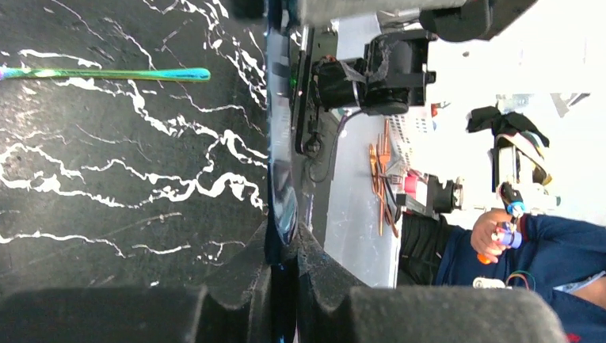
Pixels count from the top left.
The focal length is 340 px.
Of the spot at (370, 7) and the spot at (569, 173), the camera is farther from the spot at (569, 173).
As the crow flies, the spot at (243, 144) to the spot at (115, 131) is 0.135 metres.
Looking at the spot at (115, 131) and the spot at (540, 114), the one further back is the spot at (540, 114).
Measured from the camera, the spot at (605, 124) is 2.124 metres away.
From the viewpoint, the spot at (243, 144) is farther than the spot at (205, 54) by approximately 0.046 metres.
The straight-line distance between the spot at (569, 173) and the spot at (370, 7) is 2.586 metres.
